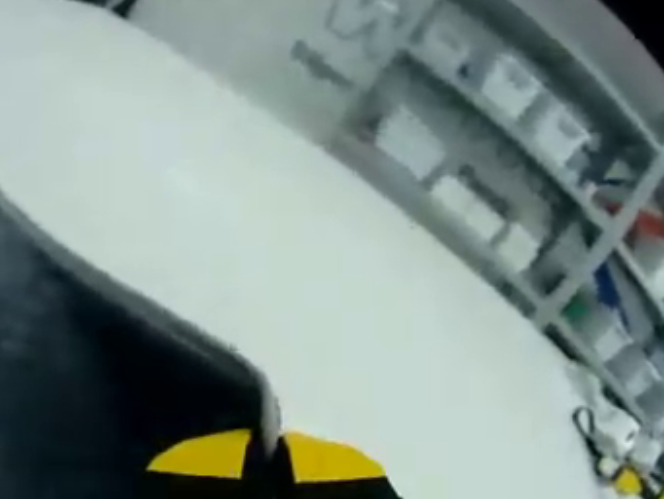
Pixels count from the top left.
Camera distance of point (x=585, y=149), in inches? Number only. 90.4
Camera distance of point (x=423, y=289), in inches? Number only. 22.9
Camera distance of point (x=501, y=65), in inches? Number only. 66.8
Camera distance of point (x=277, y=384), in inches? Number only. 9.3
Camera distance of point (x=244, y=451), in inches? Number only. 3.6
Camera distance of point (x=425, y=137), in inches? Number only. 83.7
